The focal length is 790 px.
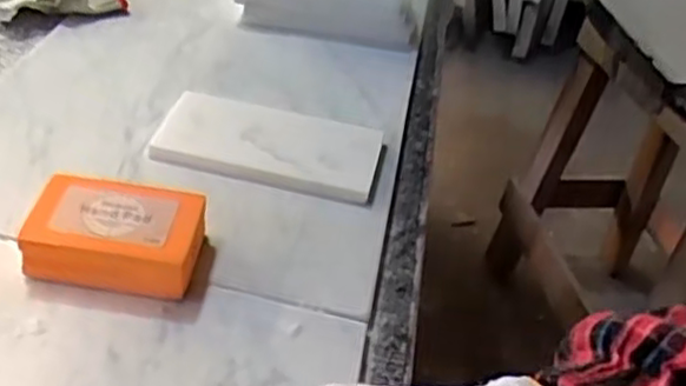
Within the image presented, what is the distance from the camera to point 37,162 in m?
0.52

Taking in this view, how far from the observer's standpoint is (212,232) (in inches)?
19.00

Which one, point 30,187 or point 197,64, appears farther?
point 197,64

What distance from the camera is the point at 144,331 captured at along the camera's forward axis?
0.41 m

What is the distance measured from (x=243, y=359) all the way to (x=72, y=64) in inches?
13.11

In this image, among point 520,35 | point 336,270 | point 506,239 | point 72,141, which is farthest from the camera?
point 520,35

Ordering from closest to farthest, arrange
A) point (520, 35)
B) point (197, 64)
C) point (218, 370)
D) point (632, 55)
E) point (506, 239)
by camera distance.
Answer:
1. point (218, 370)
2. point (197, 64)
3. point (632, 55)
4. point (506, 239)
5. point (520, 35)

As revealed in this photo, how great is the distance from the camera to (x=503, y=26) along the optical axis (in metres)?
2.29

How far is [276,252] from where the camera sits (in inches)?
18.30

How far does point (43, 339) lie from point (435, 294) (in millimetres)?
1270

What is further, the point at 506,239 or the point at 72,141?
the point at 506,239

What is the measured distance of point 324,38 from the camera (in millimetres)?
692

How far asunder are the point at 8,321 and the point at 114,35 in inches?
13.62

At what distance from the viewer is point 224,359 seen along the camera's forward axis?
40.3 centimetres

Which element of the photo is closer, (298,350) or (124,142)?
(298,350)

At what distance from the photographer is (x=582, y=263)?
1.73m

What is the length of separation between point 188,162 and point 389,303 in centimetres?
16.6

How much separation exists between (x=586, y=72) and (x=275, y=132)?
861 millimetres

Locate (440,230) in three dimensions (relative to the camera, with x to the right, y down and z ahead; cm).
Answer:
(20.7, 7.9, 174.2)

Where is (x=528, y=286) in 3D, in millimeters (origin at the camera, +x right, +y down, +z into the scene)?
(356, 180, 1591)

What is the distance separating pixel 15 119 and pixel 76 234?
18.5cm

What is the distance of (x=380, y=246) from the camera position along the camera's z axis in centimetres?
48.6

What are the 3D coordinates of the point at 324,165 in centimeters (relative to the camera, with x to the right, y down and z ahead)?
(-1.3, -1.9, 53.1)
